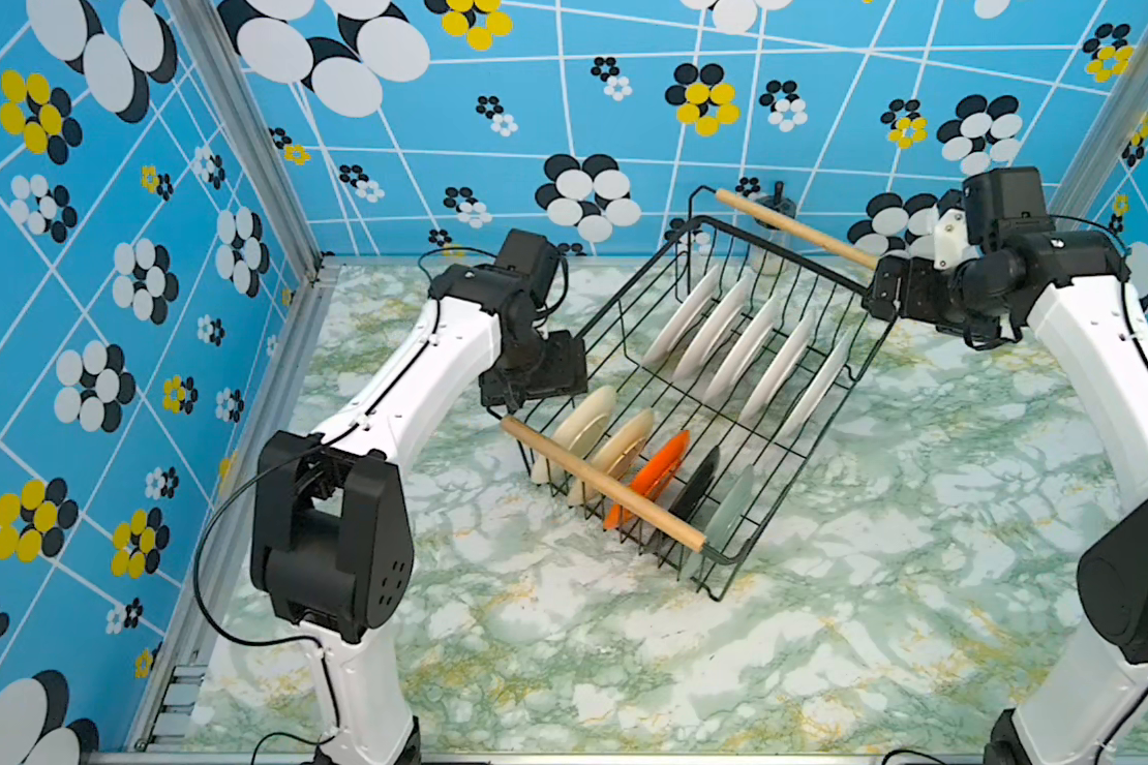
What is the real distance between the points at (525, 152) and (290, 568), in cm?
74.4
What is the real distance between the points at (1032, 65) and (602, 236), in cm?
65.1
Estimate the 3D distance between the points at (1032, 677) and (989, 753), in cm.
18.6
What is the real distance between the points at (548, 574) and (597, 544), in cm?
6.8
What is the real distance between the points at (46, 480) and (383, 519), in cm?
45.1
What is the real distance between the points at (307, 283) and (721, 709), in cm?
90.2
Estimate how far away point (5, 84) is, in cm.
67.6
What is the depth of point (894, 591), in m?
0.888
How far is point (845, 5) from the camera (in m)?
0.943
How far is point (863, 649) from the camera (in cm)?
84.6
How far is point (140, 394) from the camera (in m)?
0.857
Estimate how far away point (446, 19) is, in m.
0.956
